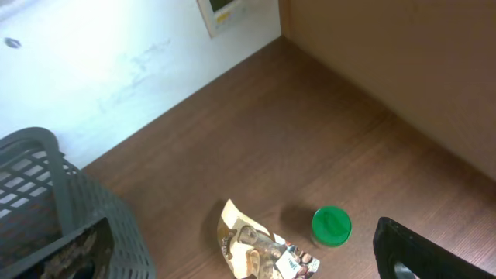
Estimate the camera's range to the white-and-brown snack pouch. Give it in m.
0.460 metres.

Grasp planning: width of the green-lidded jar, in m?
0.065 metres.

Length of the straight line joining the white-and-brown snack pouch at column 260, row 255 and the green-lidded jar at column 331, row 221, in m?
0.143 metres.

